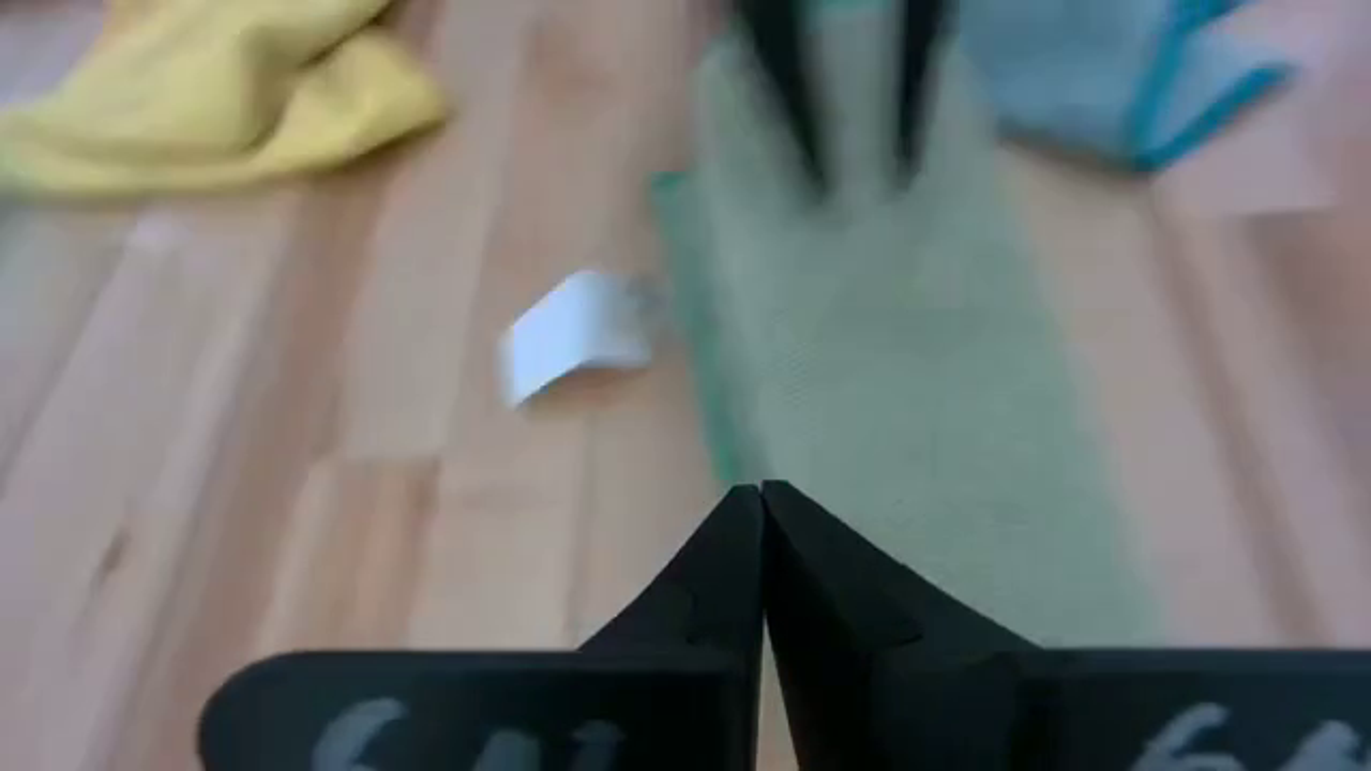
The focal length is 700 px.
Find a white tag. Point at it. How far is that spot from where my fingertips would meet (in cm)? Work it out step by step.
Where the fingertips would meet: at (755, 513), depth ~ 11.0 cm
White tag: at (583, 330), depth ~ 21.0 cm
Ahead = object depth - fingertip depth = 21.0 - 11.0 = 10.0 cm
Right of the fingertips ~ -4.3 cm
Down from the fingertips ~ -3.8 cm
Total distance = sqrt(ahead**2 + right**2 + down**2) = sqrt(10.0**2 + (-4.3)**2 + (-3.8)**2) = 11.5 cm
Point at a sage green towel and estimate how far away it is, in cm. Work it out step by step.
Pixel: (883, 367)
Edge pixels: (708, 417), (1043, 304)
Apparent size = sqrt((1043 - 708)**2 + (417 - 304)**2) = 354 px
Physical size ~ 10.1 cm
Distance from the camera = focal length * physical size / apparent size = 700 * 10.1 / 354 = 20.0 cm
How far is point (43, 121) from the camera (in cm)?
27.9
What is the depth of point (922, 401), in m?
0.188
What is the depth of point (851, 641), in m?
0.062
